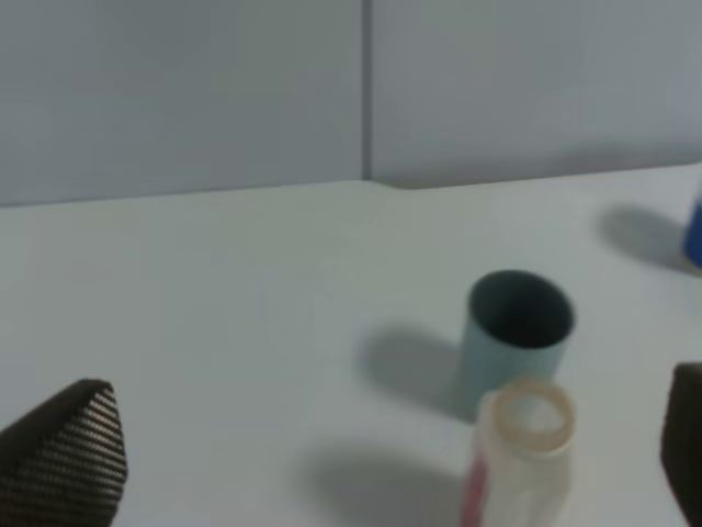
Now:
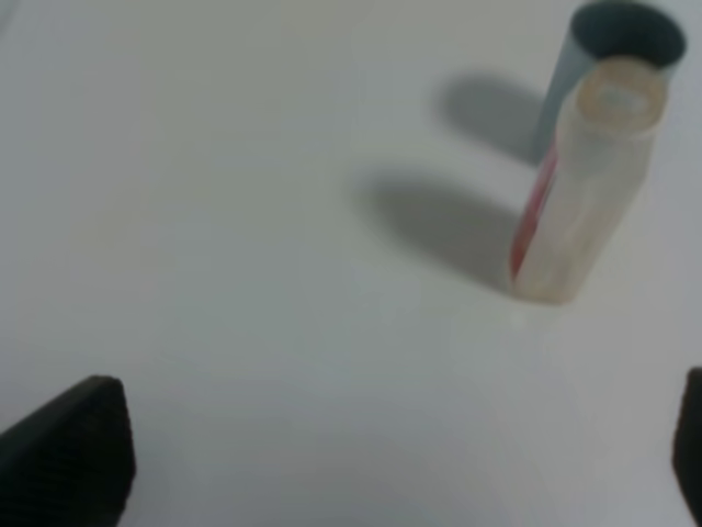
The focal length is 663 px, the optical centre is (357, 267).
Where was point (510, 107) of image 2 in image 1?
[424, 356]
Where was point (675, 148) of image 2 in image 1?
[586, 376]
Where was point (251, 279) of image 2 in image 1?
out of view
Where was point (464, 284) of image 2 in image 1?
out of view
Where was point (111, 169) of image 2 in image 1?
out of view
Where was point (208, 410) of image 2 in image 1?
out of view
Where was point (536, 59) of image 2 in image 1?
[438, 300]
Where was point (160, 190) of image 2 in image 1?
out of view
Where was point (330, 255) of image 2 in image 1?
out of view
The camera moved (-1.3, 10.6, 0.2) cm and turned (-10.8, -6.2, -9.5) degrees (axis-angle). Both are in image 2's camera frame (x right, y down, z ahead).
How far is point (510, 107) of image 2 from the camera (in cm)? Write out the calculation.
In image 1: (424, 356)
Lens distortion: small
Corrected for the turn = (424, 356) rotated by (10.8, 6.2, 9.5) degrees = (491, 247)
Disparity in y = 247 - 107 = 140 px
Pixels from centre = 247 - 267 = -20 px
Depth = (focal length × move down - pixels from centre × move ahead) / disparity = (663 × 10.6 - (-20) × 0.2) / 140 = (7027.8 - (-4)) / 140 = 7031.8 / 140 = 50.2 cm
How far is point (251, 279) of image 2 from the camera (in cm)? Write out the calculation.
In image 1: out of view, so can't triangulate
Depth by eye ≈ 41.0 cm
